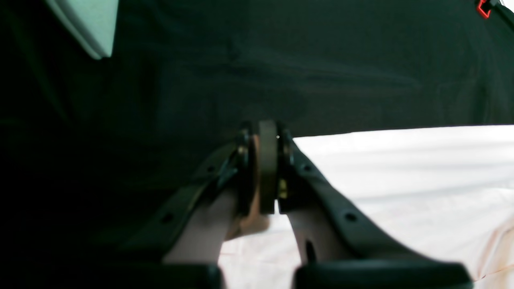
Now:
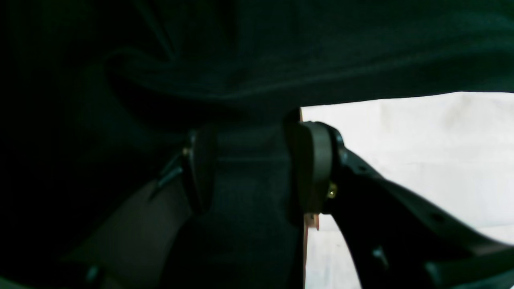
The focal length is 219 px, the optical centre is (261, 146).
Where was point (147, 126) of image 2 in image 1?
[27, 205]
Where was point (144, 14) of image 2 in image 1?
[55, 71]
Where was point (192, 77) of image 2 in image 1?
[100, 155]
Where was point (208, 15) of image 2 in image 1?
[134, 87]
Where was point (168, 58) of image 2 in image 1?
[75, 127]
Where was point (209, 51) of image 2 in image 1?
[127, 128]
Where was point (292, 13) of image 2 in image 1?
[219, 110]
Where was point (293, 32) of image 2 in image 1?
[218, 128]
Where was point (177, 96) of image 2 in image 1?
[75, 175]
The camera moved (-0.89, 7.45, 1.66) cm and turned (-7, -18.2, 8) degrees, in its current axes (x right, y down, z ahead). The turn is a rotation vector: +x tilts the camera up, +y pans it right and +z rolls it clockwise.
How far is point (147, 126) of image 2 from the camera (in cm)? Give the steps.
Match in image 1: (27, 205)
Lens distortion: too large to triangulate
Depth ~ 24.7 cm
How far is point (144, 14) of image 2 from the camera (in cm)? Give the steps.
Match in image 1: (55, 71)
Lens distortion: small
With the camera's turn undone = (55, 71) rotated by (7, 18.2, -8) degrees = (146, 79)
Disparity in y = 79 - 14 = 65 px
Pixels from centre = 79 - 146 = -67 px
Depth = (focal length * move down - pixels from centre * move ahead) / disparity = (219 * 7.45 - (-67) * 1.66) / 65 = (1631.55 - (-111.22)) / 65 = 1742.77 / 65 = 26.8 cm
